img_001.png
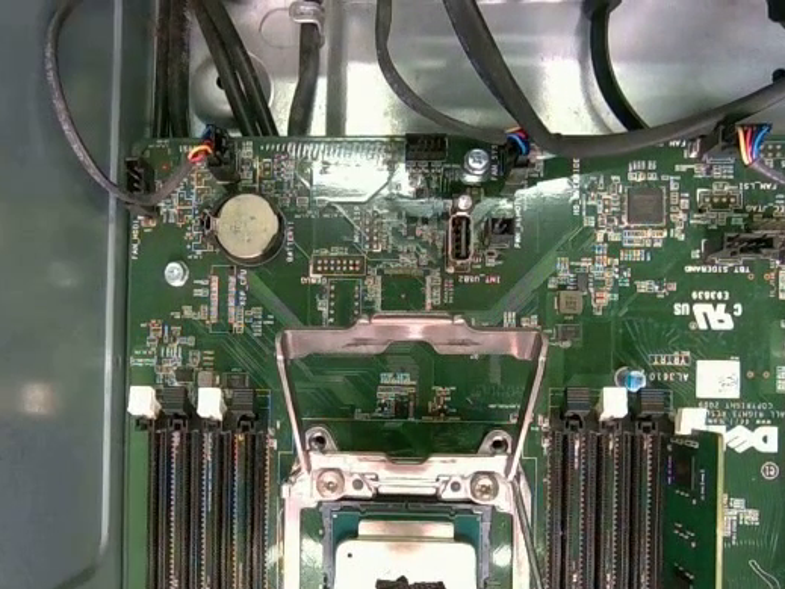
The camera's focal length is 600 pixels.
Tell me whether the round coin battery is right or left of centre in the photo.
left
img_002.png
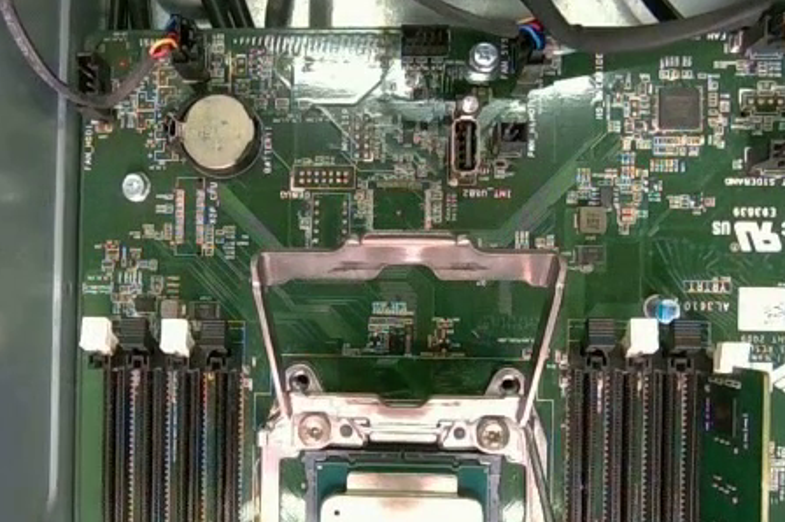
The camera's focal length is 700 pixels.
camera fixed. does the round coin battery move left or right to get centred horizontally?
right
